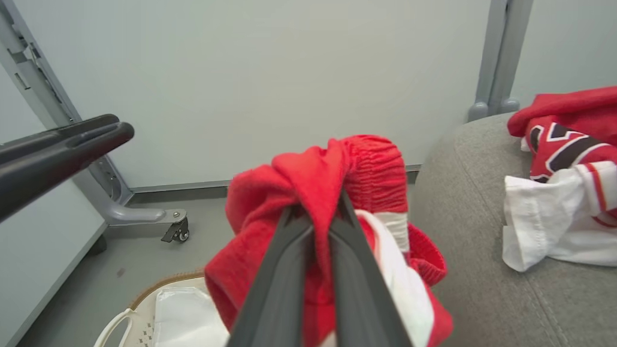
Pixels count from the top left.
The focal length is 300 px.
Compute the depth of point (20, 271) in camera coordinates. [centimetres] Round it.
54 cm

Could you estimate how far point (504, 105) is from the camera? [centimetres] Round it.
62 cm

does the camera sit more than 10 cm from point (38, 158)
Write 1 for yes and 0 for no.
1

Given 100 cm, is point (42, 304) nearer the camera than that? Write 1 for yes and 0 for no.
1

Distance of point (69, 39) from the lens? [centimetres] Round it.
60 cm

